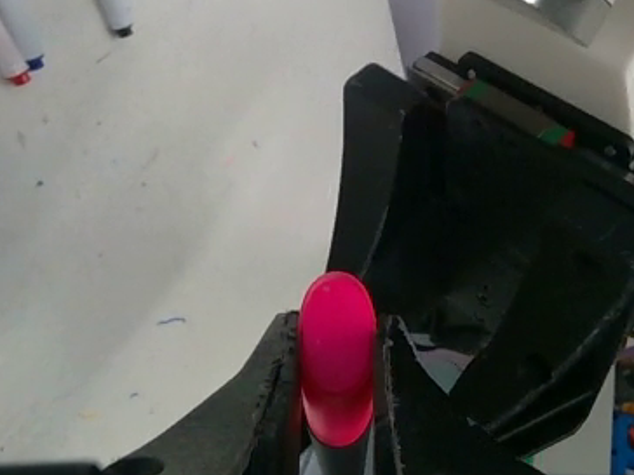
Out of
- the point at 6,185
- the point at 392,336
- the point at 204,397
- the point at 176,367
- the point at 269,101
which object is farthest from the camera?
the point at 269,101

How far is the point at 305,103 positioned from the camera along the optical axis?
52.1cm

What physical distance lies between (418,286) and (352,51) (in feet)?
1.471

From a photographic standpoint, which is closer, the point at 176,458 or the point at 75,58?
the point at 176,458

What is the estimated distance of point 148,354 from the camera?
369 mm

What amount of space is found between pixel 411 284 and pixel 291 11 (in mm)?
362

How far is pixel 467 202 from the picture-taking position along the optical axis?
17.2 centimetres

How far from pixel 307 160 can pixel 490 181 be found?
37.1cm

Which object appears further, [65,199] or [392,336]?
[65,199]

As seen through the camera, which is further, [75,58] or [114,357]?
[114,357]

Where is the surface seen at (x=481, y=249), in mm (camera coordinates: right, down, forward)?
(44, 3, 180)

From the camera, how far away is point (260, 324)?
0.469 metres

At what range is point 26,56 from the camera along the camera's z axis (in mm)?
282

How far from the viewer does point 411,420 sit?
0.287 feet

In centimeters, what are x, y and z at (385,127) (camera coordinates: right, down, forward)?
(1.7, -2.6, 16.1)

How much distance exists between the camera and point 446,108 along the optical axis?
6.26 inches

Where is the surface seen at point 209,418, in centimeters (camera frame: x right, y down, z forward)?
(-1.4, 2.3, 9.1)

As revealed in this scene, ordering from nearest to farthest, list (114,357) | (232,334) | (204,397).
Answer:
(204,397), (114,357), (232,334)

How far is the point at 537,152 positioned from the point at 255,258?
0.331 m

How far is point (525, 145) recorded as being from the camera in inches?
5.77

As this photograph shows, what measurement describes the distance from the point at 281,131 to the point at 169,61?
0.129 meters

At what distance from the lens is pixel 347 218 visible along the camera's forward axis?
0.182 metres
